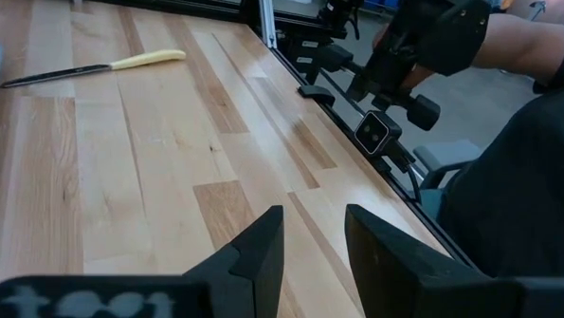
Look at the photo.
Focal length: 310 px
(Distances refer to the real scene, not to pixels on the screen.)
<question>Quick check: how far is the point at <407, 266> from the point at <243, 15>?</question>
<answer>roughly 69.4 cm</answer>
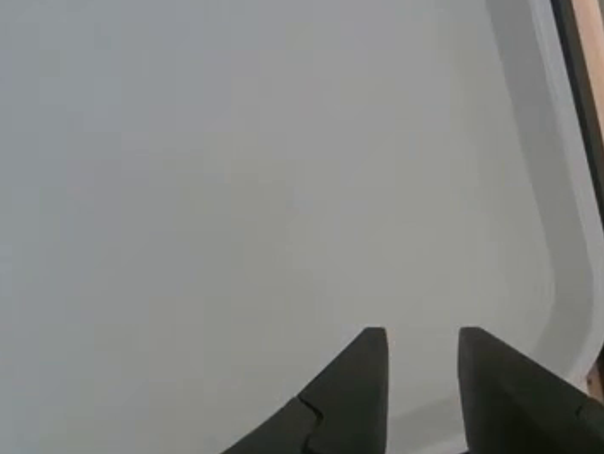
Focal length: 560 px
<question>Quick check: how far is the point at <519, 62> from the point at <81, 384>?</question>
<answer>roughly 25.0 cm</answer>
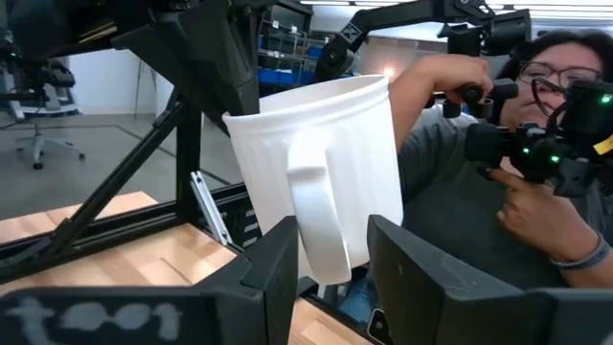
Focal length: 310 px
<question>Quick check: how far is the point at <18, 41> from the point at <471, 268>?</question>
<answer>roughly 22.6 cm</answer>
